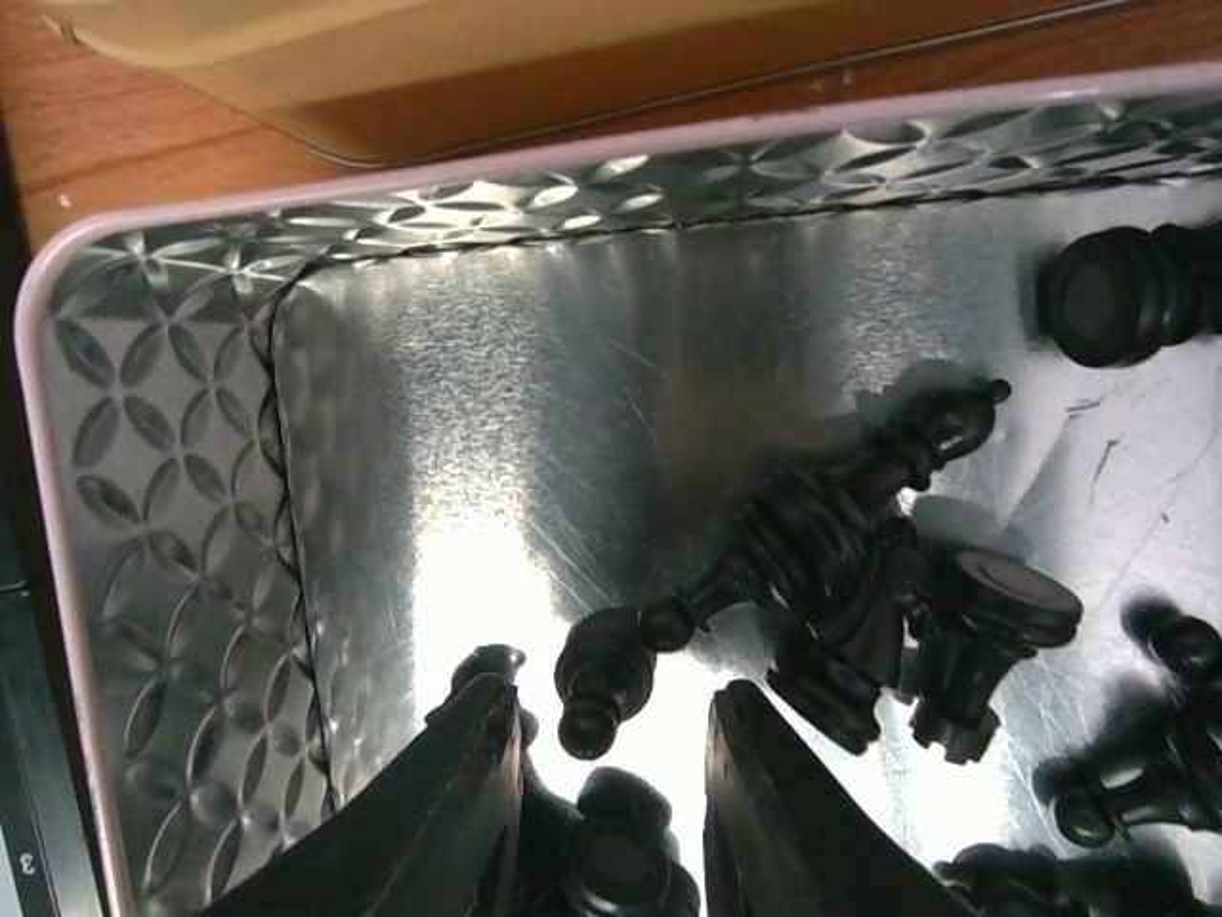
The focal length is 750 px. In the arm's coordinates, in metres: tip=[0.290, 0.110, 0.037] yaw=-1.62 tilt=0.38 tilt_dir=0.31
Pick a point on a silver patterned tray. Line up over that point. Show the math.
Silver patterned tray: pixel (367, 430)
Going straight down, the gripper lands at: (638, 655)
Error right in the image: about -0.046 m
Error up in the image: about 0.033 m
Image right, in the arm's axes = (cos(yaw), sin(yaw)) = (cos(-1.62), sin(-1.62)) = (-0.049, -0.999)
Image up, in the arm's axes = (-sin(yaw), cos(yaw)) = (0.999, -0.049)
Move = error right * image right + error up * image up = -0.046 * (-0.049, -0.999) + 0.033 * (0.999, -0.049) = (0.035, 0.044) m
Target = tip + move = (0.290, 0.110) + (0.035, 0.044) = (0.325, 0.154) m
Distance to move = sqrt(0.035^2 + 0.044^2) = 0.056 m
Lined up before moving (within 0.02 m)? 0.056 >= 0.02, so no
